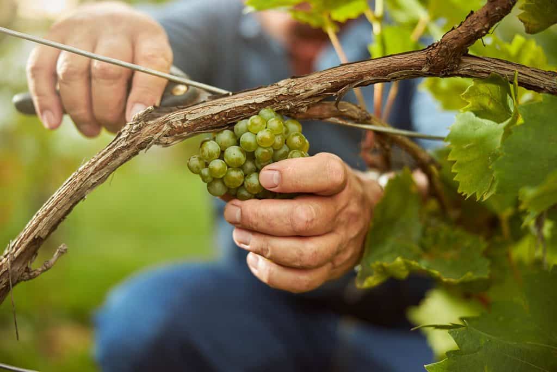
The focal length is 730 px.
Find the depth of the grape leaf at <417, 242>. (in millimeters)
The depth is 570 millimeters.

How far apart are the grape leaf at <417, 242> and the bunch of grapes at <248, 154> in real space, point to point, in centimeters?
Straight line: 17.1 centimeters.

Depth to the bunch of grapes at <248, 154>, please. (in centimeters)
About 47.6 centimeters.

